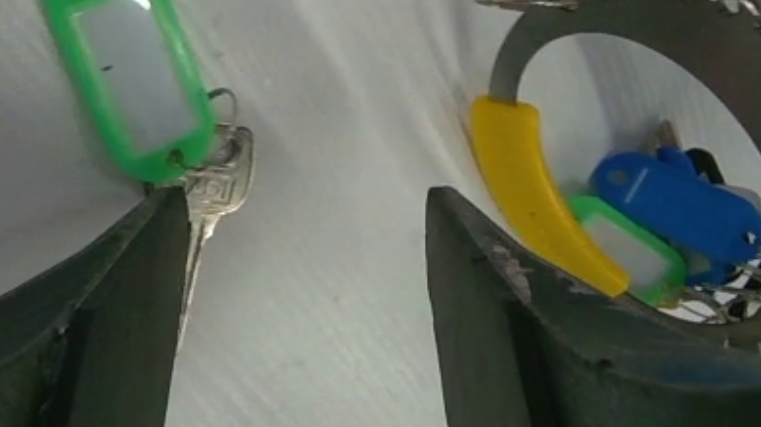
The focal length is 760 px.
Is a rightward move in the image the correct choice for getting from the blue tag located at column 678, row 205 to the yellow tag located at column 521, row 186? Format: JSON
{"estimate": "no"}

If my eyes are on the yellow tag located at column 521, row 186 and I'm where the camera is, should I glance right or left to spot the blue tag located at column 678, row 205? Format: JSON
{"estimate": "right"}

With focus locked on the blue tag located at column 678, row 205, does the green tag located at column 110, row 10 sit in front of the focus or behind the focus? Format: JSON
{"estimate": "in front of the focus"}

Which side edge, left or right, could the green tag located at column 110, row 10 reach with the shorter sideways trip? Format: JSON
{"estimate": "left"}

If I flick the green tag located at column 110, row 10 sideways toward whichever left-or-right border of the image is farthest, does it go right or left? Format: JSON
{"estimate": "right"}

Suppose a haze effect is added that grows stronger toward the bottom of the picture; which of the green tag located at column 110, row 10 or the yellow tag located at column 521, row 186 looks hazier? Format: JSON
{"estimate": "the yellow tag"}

